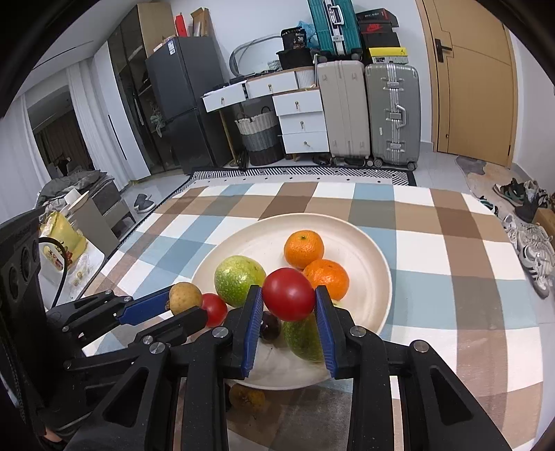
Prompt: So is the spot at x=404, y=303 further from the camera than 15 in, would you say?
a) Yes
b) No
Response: b) No

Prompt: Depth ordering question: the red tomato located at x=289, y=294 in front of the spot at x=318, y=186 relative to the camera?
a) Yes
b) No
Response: a) Yes

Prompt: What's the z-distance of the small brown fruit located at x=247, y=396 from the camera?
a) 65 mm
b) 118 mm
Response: b) 118 mm

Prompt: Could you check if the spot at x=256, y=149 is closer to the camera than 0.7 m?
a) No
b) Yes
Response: a) No

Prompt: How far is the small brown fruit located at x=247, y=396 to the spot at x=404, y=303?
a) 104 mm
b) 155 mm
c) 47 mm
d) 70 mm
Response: b) 155 mm

